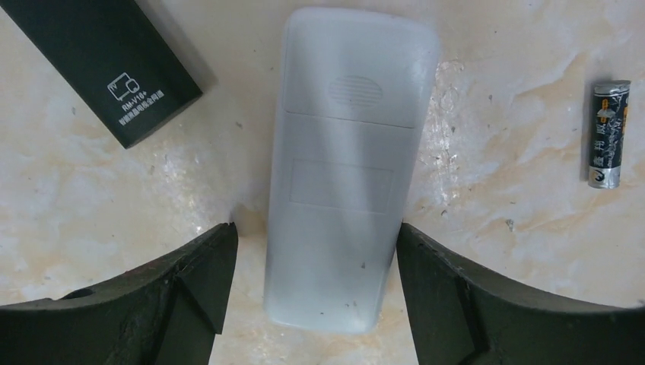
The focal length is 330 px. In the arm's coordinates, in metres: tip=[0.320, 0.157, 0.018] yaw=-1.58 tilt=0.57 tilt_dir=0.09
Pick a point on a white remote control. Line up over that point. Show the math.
White remote control: pixel (345, 168)
Where the gripper would land: (313, 230)
Error right in the picture ≈ 0.014 m
Error up in the picture ≈ 0.033 m
Picture right, in the arm's axes = (cos(yaw), sin(yaw)) = (cos(-1.58), sin(-1.58)) = (-0.009, -1.000)
Picture up, in the arm's axes = (-sin(yaw), cos(yaw)) = (1.000, -0.009)
Move = error right * picture right + error up * picture up = 0.014 * (-0.009, -1.000) + 0.033 * (1.000, -0.009) = (0.033, -0.014) m
Target = tip + move = (0.320, 0.157) + (0.033, -0.014) = (0.353, 0.143) m
Length of the move = sqrt(0.033^2 + (-0.014)^2) = 0.036 m
Already lined up (within 0.02 m)? 0.036 >= 0.02, so no
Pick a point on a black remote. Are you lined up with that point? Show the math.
Black remote: pixel (99, 64)
Where the gripper would land: (313, 230)
Error right in the picture ≈ -0.077 m
Error up in the picture ≈ 0.070 m
Picture right, in the arm's axes = (cos(yaw), sin(yaw)) = (cos(-1.58), sin(-1.58)) = (-0.009, -1.000)
Picture up, in the arm's axes = (-sin(yaw), cos(yaw)) = (1.000, -0.009)
Move = error right * picture right + error up * picture up = -0.077 * (-0.009, -1.000) + 0.070 * (1.000, -0.009) = (0.071, 0.076) m
Target = tip + move = (0.320, 0.157) + (0.071, 0.076) = (0.391, 0.233) m
Length of the move = sqrt(0.071^2 + 0.076^2) = 0.104 m
Lined up (within 0.02 m)? 0.104 >= 0.02, so no
